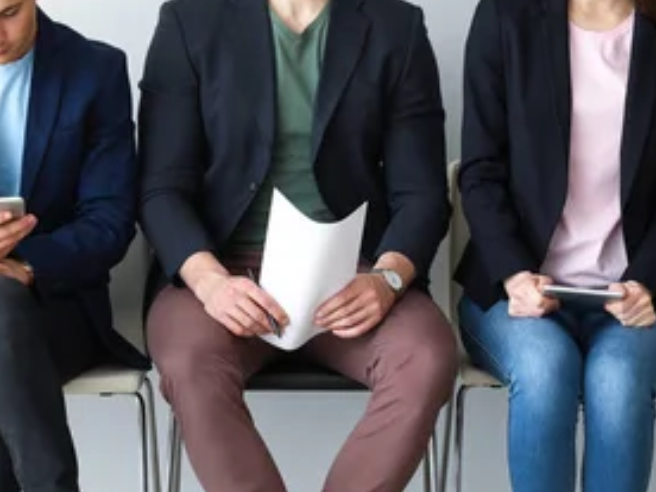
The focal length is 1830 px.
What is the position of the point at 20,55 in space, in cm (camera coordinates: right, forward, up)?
(-58, 343, 36)

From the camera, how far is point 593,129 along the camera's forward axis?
3535 mm

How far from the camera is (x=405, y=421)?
10.7 ft

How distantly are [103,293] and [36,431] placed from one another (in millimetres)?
443

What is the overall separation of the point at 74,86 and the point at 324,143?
488mm

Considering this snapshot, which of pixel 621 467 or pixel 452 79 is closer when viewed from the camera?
pixel 621 467

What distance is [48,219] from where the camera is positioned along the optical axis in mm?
3471

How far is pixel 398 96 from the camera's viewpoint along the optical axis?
3557 millimetres

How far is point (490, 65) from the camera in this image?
355 centimetres

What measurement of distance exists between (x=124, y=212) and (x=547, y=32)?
882 millimetres

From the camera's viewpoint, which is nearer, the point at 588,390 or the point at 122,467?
the point at 588,390

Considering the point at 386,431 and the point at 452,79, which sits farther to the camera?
the point at 452,79

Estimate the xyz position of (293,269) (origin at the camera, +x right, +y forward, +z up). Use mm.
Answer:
(-60, 3202, -42)

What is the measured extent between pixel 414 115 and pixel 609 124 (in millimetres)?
373

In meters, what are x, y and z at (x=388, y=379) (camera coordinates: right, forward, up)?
(0.11, 3.29, -0.24)

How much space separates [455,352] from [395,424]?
18 cm

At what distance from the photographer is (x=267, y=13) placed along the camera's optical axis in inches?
139

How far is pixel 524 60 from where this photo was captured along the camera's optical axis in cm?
353

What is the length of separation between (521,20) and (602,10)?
0.53 ft

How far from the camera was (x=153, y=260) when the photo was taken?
3624 millimetres

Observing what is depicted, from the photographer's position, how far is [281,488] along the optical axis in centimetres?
322
